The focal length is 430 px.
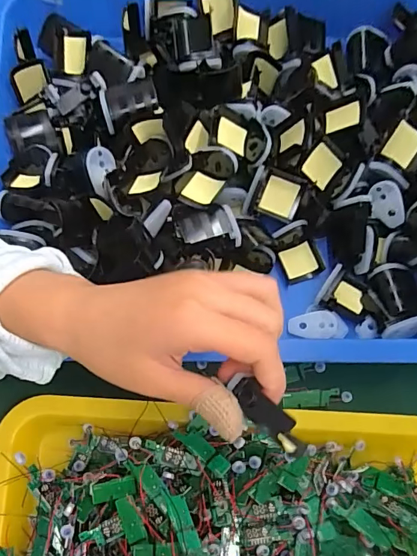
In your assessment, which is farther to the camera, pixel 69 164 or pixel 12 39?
pixel 12 39

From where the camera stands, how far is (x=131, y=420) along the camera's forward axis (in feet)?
0.941

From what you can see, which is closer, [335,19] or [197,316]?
[197,316]

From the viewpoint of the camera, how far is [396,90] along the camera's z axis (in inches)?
16.92

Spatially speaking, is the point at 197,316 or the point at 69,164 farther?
the point at 69,164

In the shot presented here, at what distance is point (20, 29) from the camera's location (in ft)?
1.352

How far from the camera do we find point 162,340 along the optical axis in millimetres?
206

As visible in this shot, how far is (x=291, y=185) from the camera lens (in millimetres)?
385

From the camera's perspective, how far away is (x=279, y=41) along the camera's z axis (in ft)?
1.496

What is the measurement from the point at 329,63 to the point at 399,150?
0.105 metres

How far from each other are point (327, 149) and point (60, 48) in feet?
0.818

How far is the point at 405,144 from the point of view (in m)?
0.392

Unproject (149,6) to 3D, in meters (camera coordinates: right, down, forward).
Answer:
(-0.056, -0.217, 0.446)

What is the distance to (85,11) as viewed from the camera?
450 mm

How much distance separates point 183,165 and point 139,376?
0.611 feet

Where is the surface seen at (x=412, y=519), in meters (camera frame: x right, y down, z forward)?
(0.137, 0.163, 0.272)

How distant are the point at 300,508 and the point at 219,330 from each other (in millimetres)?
146

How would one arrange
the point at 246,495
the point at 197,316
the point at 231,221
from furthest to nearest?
1. the point at 231,221
2. the point at 246,495
3. the point at 197,316

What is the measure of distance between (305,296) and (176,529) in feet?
0.716

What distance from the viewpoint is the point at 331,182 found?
1.279ft

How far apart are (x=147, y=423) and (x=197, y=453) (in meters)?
0.044

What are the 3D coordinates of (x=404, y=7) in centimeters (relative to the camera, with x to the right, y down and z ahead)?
(16.3, -21.6, 47.3)

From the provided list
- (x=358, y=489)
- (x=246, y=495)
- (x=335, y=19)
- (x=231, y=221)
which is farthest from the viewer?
(x=335, y=19)
